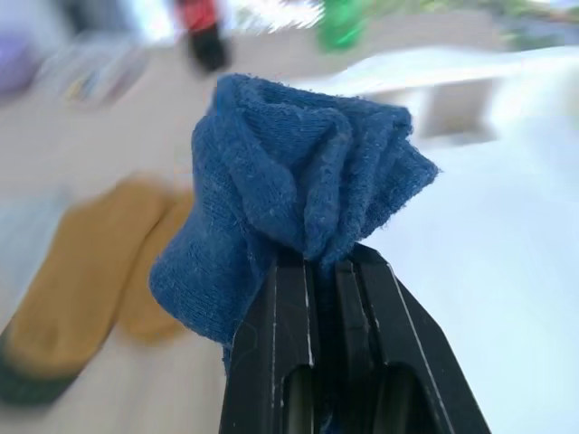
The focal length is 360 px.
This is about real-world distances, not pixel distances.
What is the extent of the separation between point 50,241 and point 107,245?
0.228 feet

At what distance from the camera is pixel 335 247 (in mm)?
77

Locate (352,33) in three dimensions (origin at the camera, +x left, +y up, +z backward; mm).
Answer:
(-88, 240, -462)

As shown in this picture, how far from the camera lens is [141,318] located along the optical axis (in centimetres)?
25.6

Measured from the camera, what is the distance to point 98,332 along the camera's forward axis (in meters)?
0.244

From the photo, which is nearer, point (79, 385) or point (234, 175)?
point (234, 175)

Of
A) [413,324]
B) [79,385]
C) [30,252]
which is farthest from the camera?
[30,252]

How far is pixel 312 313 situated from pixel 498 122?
285 mm

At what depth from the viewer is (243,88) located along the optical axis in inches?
3.81

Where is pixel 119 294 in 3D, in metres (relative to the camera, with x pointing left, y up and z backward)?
(0.121, -0.057, -0.260)

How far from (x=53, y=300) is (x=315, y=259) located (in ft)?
0.873

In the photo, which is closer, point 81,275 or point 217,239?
point 217,239

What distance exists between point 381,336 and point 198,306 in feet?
0.196

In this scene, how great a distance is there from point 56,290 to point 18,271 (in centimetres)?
6.8

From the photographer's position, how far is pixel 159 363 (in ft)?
0.793

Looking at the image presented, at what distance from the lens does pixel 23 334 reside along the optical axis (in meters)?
0.251

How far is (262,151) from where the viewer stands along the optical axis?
0.089 m

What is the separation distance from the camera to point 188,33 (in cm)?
42.6

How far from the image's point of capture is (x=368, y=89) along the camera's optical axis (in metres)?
0.253

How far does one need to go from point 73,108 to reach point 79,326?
1.094ft

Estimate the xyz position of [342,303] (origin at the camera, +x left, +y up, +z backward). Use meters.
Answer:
(-0.011, -0.016, -0.067)

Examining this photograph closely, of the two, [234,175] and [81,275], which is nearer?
[234,175]

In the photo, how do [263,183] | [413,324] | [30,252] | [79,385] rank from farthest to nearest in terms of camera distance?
[30,252], [79,385], [263,183], [413,324]
